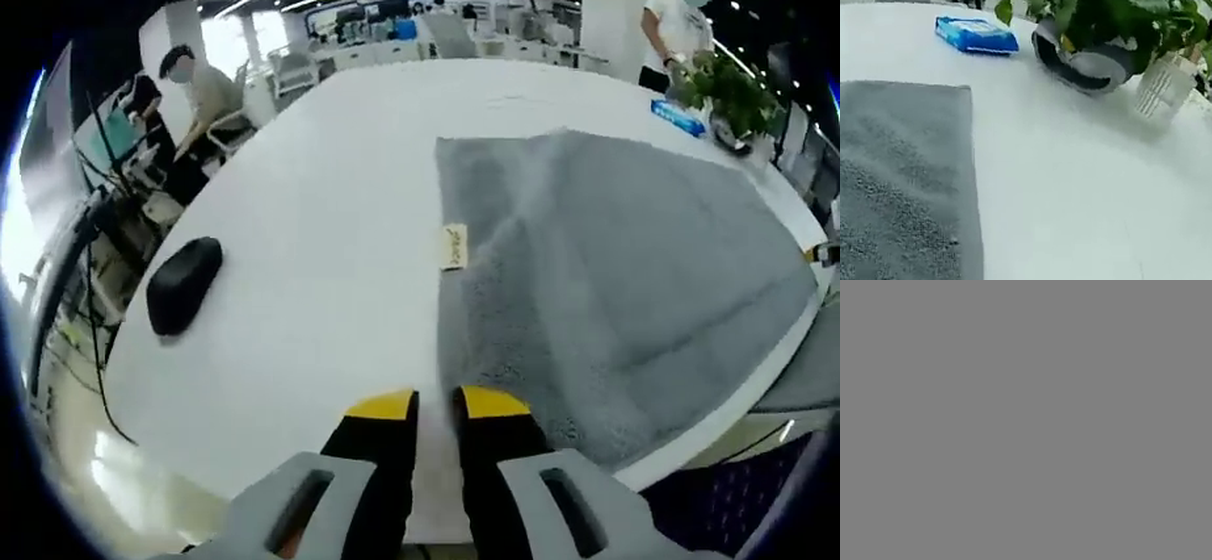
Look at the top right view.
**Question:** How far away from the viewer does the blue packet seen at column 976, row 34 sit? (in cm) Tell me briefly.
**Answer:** The blue packet seen at column 976, row 34 is at a depth of 42.3 cm.

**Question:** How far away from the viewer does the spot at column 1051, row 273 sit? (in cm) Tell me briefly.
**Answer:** The spot at column 1051, row 273 is at a depth of 14.2 cm.

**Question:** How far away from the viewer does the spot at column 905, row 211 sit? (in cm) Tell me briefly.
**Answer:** The spot at column 905, row 211 is at a depth of 14.2 cm.

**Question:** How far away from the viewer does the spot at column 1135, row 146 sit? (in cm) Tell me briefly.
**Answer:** The spot at column 1135, row 146 is at a depth of 33.6 cm.

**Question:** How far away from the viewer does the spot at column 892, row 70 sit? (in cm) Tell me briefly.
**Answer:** The spot at column 892, row 70 is at a depth of 30.4 cm.

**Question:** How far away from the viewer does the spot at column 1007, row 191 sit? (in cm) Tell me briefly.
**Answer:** The spot at column 1007, row 191 is at a depth of 18.5 cm.

